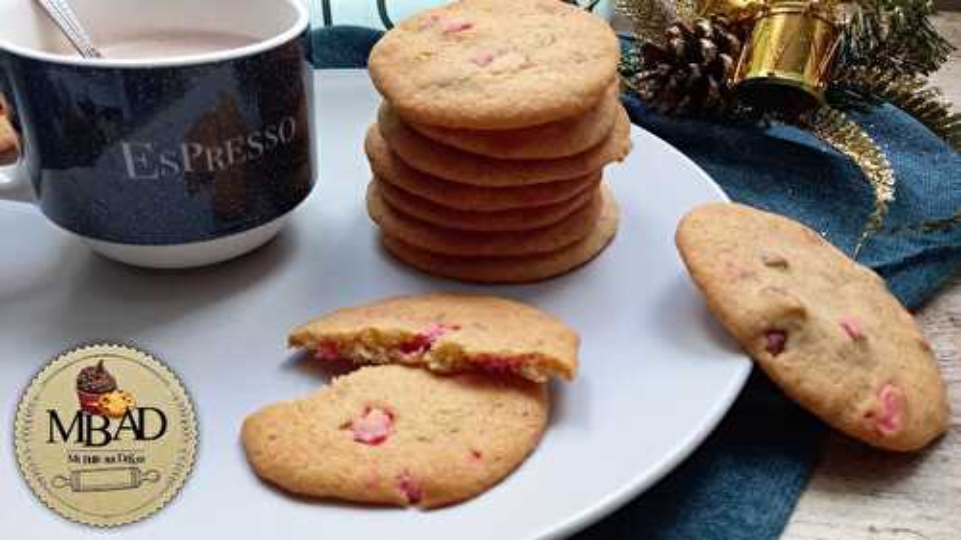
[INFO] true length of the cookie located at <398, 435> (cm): 7.0
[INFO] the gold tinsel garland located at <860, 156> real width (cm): 1.0
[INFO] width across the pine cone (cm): 4.2
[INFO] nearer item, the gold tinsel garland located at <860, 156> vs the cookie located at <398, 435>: cookie
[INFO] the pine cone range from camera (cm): 52.5
